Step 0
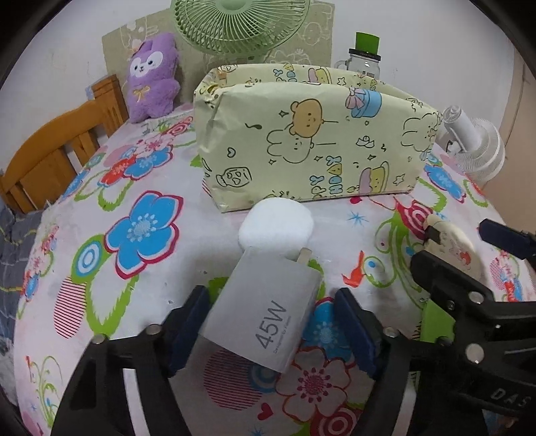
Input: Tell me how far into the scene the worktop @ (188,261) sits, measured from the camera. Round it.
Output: ~14 cm
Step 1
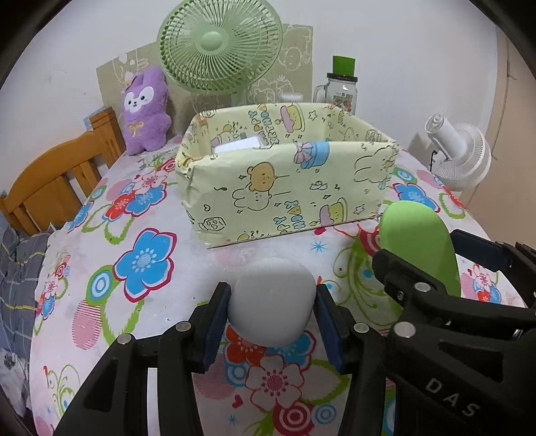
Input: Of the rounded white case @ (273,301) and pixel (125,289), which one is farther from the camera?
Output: pixel (125,289)
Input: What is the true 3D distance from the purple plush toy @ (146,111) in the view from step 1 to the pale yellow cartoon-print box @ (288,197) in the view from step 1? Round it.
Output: ~43 cm
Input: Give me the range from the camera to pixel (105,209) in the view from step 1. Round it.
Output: ~27 cm
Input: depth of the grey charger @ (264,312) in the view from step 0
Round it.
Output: ~9 cm
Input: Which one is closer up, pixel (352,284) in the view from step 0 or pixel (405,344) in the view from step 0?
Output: pixel (405,344) in the view from step 0
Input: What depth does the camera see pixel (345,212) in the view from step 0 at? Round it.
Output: ~16 cm
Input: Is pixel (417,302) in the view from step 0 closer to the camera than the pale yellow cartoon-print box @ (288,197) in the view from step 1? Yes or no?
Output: yes
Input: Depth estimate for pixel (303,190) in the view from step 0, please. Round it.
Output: ~15 cm
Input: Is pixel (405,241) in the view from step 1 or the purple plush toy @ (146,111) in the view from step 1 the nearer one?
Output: pixel (405,241) in the view from step 1
